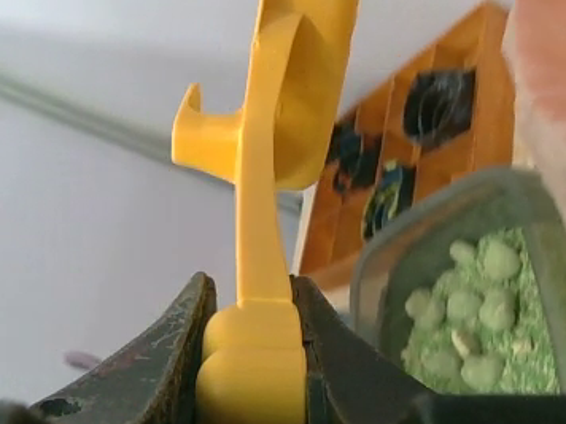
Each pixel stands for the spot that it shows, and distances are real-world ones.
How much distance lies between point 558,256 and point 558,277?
0.59 inches

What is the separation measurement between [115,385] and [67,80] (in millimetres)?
960

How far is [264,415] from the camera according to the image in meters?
0.09

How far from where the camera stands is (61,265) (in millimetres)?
913

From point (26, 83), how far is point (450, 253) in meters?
0.73

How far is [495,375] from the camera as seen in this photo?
0.49 meters

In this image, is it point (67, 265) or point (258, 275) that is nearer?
point (258, 275)

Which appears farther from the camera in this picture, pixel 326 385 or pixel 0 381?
pixel 0 381

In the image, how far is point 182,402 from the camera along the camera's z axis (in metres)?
0.09

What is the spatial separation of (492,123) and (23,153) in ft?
2.27

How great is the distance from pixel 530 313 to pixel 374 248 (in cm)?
13.9

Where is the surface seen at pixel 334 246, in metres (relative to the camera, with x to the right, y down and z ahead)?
(0.066, 0.044, 0.799)

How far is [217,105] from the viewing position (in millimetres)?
961

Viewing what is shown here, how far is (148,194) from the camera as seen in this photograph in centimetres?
102.5

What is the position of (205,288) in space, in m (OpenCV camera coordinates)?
(-0.017, 0.017, 0.136)

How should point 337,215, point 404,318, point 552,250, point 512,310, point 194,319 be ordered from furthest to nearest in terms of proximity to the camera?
point 337,215 > point 404,318 > point 512,310 > point 552,250 > point 194,319

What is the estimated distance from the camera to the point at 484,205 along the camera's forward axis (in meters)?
0.53

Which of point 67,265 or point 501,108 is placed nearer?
point 501,108

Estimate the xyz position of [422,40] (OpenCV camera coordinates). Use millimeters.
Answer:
(173, -214, 775)

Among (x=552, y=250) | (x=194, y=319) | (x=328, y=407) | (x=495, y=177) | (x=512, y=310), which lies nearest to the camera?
(x=328, y=407)

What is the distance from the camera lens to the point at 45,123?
986 mm

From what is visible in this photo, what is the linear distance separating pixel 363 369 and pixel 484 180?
0.38m

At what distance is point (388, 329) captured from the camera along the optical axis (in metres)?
0.60
